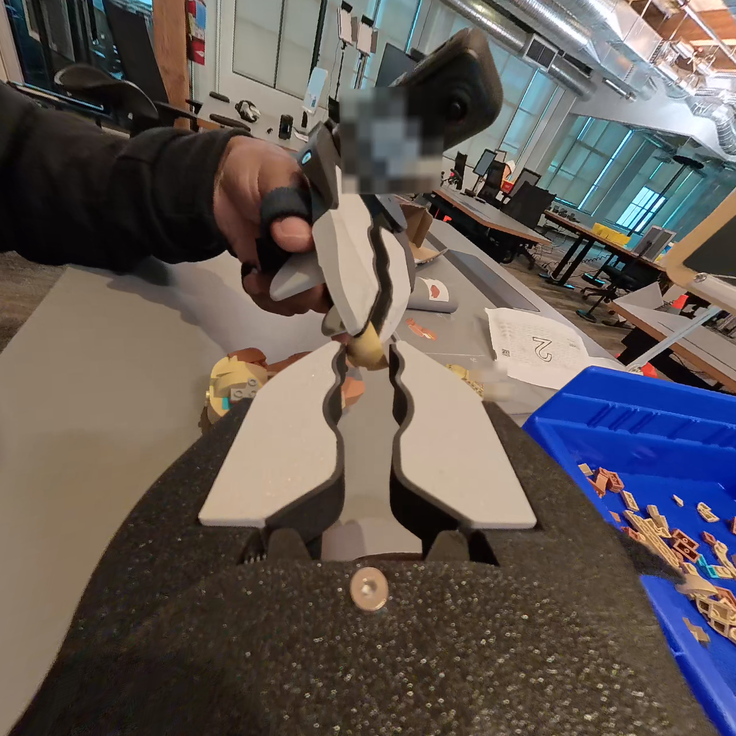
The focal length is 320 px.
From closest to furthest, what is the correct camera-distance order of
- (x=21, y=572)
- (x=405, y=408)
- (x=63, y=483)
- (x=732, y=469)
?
(x=405, y=408), (x=21, y=572), (x=63, y=483), (x=732, y=469)

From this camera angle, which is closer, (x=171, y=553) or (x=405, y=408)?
(x=171, y=553)

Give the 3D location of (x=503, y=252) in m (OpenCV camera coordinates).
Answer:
(1.201, -1.018, 2.822)

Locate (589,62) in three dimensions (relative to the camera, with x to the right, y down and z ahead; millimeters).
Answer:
(3433, -4719, 4942)

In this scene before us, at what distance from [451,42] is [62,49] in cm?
193.1

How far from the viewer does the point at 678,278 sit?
1.489ft

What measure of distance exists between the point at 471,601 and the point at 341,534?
15.4 cm

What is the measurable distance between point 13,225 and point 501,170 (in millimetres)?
5461

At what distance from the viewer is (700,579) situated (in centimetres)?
22.5

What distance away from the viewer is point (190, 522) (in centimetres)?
6.2

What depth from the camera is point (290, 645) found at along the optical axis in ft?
0.143

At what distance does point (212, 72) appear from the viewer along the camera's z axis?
195.90 inches

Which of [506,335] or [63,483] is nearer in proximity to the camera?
[63,483]

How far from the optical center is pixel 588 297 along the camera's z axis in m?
4.455

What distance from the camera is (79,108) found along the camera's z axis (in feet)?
1.586

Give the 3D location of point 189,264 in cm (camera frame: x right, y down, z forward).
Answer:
(-19.5, -11.3, 35.2)

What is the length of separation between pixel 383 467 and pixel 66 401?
20.3cm

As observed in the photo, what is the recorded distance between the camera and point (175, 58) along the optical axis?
214.6cm

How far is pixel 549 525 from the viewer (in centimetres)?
6.3

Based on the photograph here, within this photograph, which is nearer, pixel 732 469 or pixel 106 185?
pixel 106 185

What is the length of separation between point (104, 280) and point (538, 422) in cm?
38.7

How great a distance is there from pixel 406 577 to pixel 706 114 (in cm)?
806.4

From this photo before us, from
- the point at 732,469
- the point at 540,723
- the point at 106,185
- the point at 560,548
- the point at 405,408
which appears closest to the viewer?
the point at 540,723
